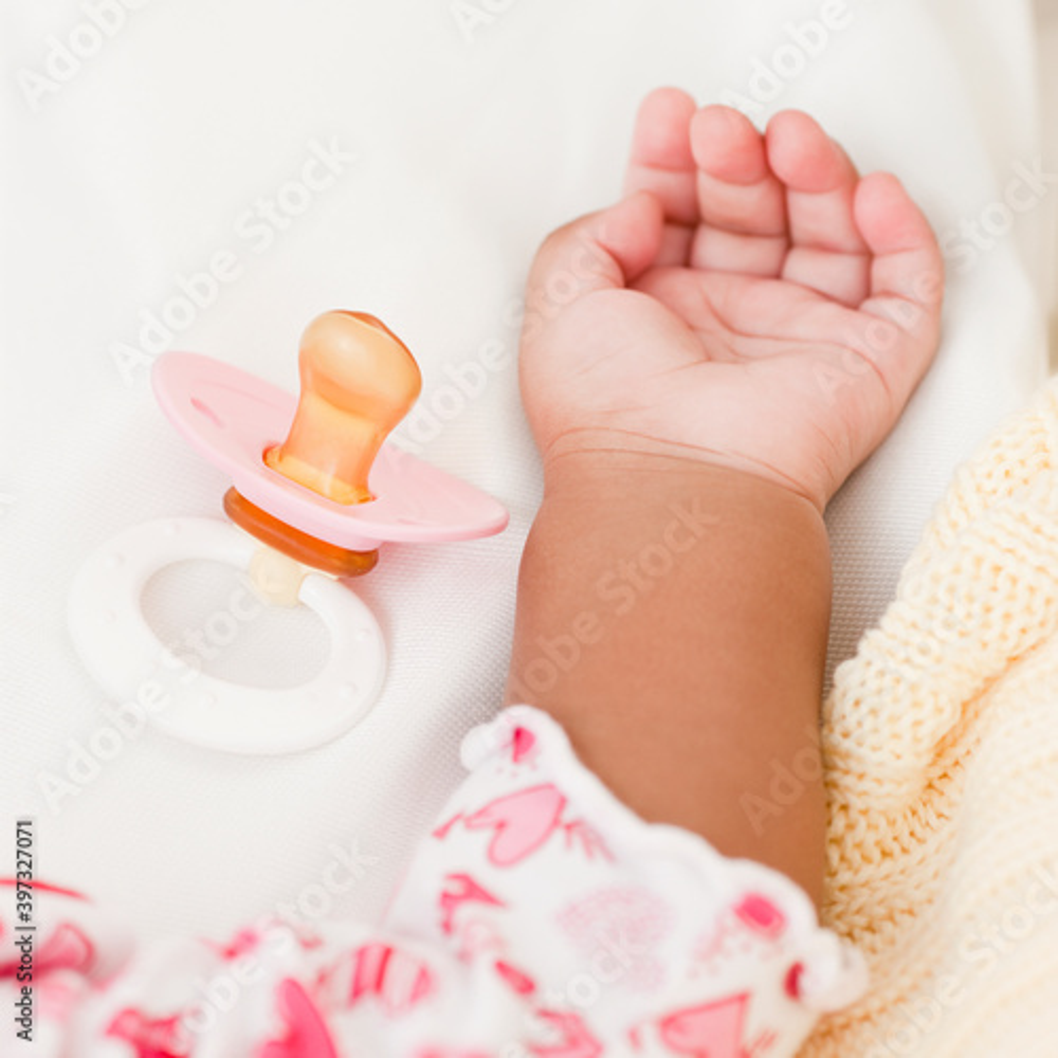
What is the depth value of the surface at (161, 851) (inches)? Reply in plain English. I'd say 8.4 inches.
What is the depth value of the surface at (760, 341) (inches)? Reply in plain English. I'd say 10.3 inches.
What is the depth value of the pacifier (inches)? Reply in plain English. I'd say 8.7 inches.
What is the depth value of the surface at (608, 686) (inches)? Reply in plain English. I'd say 8.4 inches.
What is the depth value of the white pacifier ring (inches)? Reply in plain English. I'd say 8.6 inches.
What is the depth value of the pink pacifier shield (inches)? Reply in plain English. I'd say 9.2 inches.
